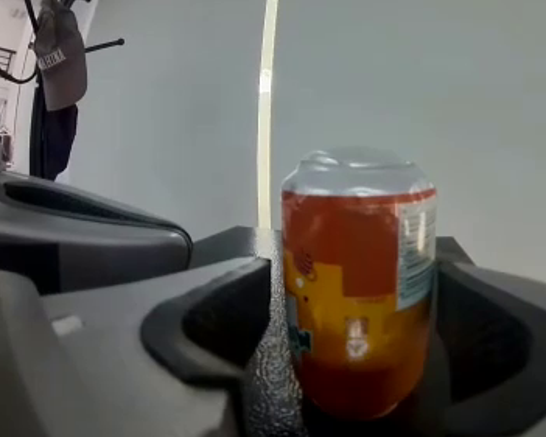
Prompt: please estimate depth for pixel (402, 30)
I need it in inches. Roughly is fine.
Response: 15 in.

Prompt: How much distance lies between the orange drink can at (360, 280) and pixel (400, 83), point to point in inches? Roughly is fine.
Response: 22 in.

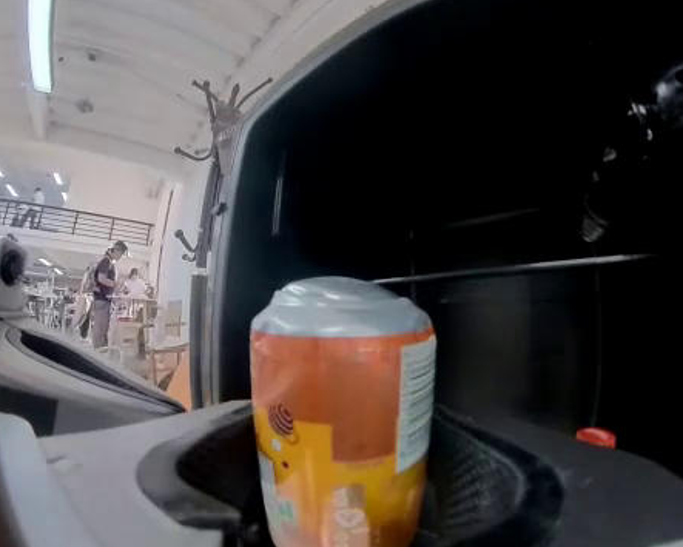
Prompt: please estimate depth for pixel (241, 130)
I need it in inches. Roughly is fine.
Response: 8 in.

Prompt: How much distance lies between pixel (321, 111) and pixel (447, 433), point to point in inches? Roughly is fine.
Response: 9 in.

